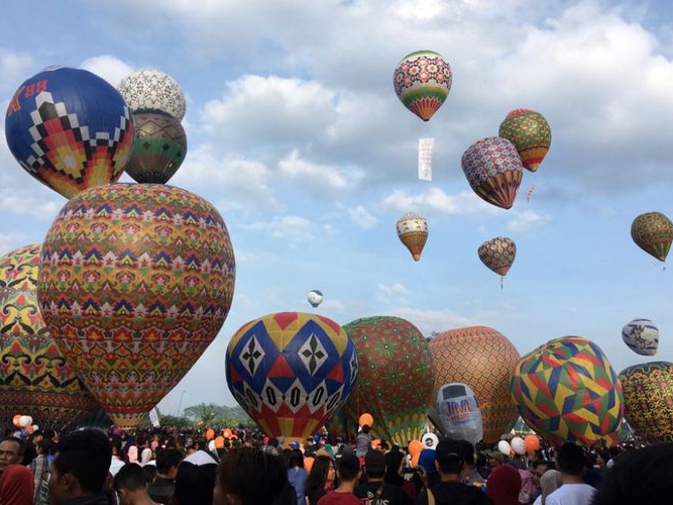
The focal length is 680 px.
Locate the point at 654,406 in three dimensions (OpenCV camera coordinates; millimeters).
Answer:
(15389, 7453, 32996)

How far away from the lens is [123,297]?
18675 mm

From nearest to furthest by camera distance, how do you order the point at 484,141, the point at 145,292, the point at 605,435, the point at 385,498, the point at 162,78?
the point at 385,498
the point at 145,292
the point at 605,435
the point at 162,78
the point at 484,141

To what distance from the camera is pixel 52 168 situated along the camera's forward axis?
21.8 metres

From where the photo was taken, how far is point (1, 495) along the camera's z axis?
5415 mm

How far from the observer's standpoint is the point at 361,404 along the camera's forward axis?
2669 cm

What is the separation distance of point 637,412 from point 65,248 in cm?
2790

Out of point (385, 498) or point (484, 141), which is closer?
point (385, 498)

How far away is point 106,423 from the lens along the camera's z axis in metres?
25.4

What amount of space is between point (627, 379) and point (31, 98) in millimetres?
29821

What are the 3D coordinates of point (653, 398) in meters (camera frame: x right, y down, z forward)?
(15.37, 7.08, 33.06)

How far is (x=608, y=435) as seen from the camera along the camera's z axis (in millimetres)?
23746

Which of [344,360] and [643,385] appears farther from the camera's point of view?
[643,385]

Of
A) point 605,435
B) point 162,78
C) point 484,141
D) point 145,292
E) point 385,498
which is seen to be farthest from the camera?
point 484,141

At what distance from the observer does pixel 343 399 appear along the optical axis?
22.3 metres

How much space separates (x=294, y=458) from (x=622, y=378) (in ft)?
99.9

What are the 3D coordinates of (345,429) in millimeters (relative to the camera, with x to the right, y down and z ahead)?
(394, 7738, 29556)

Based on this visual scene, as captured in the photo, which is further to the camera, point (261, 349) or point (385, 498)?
point (261, 349)

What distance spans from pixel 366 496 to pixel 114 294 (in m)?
14.4

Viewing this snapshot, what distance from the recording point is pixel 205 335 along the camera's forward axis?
2058 centimetres

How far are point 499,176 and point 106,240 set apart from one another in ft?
73.4

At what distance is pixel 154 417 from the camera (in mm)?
39618

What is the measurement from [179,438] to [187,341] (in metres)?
5.45
